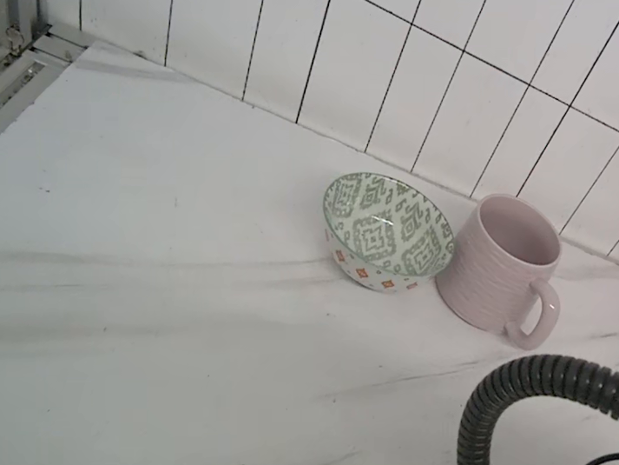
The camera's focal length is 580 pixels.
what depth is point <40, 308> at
Maybe 42.9cm.

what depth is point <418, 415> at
Maybe 43.9cm.

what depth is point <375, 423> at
Maybe 42.5cm.

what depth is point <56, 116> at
Maybe 55.4cm.

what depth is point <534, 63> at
Maybe 58.8cm.

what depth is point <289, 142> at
Maybe 62.3cm.

